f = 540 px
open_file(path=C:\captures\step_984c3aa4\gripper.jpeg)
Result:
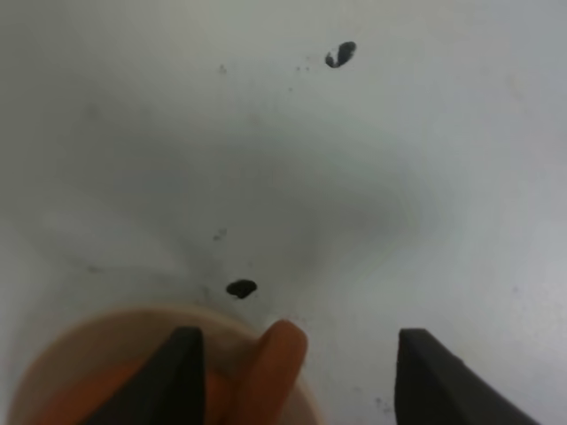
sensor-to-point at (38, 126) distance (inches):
6.4
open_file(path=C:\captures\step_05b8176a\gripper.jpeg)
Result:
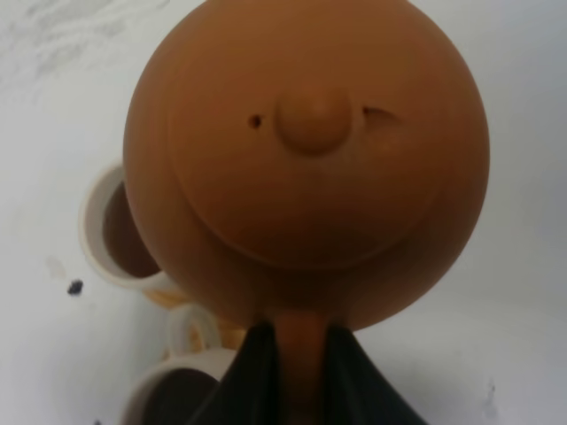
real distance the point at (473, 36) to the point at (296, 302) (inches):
5.8
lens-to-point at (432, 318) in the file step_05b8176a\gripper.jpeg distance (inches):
7.7
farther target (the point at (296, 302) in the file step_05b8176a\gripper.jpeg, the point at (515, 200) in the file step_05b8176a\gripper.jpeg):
point at (515, 200) in the file step_05b8176a\gripper.jpeg
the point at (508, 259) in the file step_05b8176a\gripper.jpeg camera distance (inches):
7.4
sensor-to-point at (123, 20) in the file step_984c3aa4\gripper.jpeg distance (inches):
6.1
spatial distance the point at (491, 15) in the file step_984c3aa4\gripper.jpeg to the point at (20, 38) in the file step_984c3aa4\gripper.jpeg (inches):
5.2
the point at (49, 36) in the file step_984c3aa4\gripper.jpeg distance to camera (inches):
6.3
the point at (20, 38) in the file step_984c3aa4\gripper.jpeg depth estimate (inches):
6.3
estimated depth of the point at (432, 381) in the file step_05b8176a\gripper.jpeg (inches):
7.6
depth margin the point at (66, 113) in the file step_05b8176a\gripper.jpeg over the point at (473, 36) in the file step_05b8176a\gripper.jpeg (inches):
2.6
